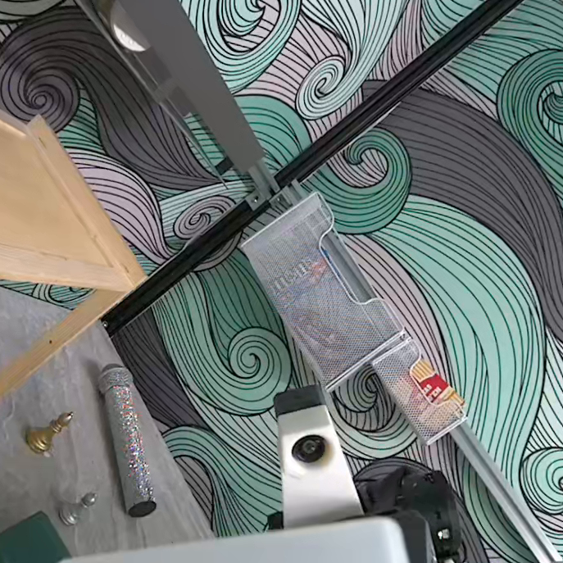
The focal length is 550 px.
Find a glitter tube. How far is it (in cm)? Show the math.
Pixel: (116, 385)
Opposite edges: (112, 363), (140, 516)
Size in the image = √((140 - 112)² + (516 - 363)²) = 156 px
Physical size ≈ 22.3 cm
Distance from the camera = focal length · physical size / size in the image = 550 · 22.3 / 156 = 78.6 cm
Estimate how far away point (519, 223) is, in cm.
88.3
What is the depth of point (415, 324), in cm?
91.2
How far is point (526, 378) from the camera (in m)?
0.857
